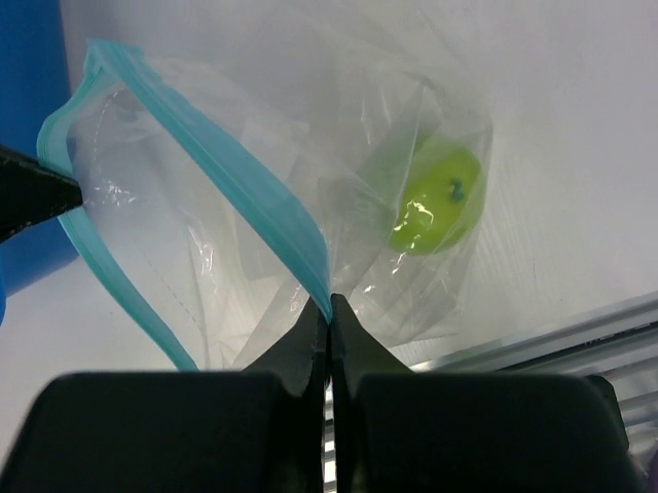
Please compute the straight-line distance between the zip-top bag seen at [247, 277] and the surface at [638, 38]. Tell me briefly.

approx 13.1 inches

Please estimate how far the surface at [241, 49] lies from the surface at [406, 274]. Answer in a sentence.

I'd say 8.2 inches.

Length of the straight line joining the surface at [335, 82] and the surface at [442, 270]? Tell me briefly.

~6.4 inches

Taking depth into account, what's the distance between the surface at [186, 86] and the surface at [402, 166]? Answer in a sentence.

The distance is about 6.7 inches.

